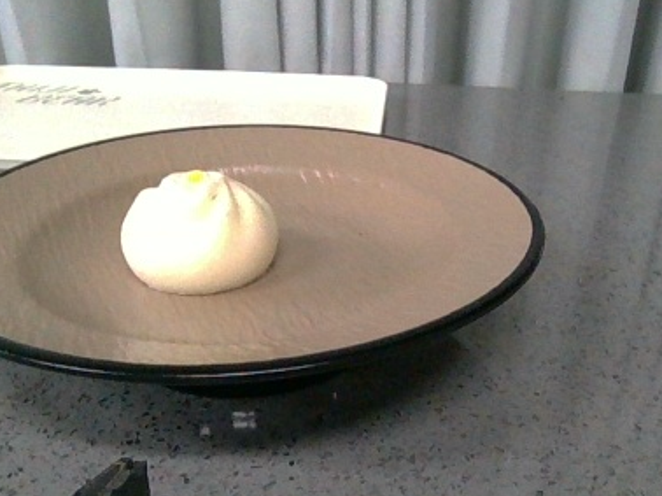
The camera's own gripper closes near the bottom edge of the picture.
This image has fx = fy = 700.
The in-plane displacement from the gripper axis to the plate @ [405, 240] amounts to 0.4 in to the right and 1.8 in down.
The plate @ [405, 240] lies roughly 7.9 in from the fingertips.
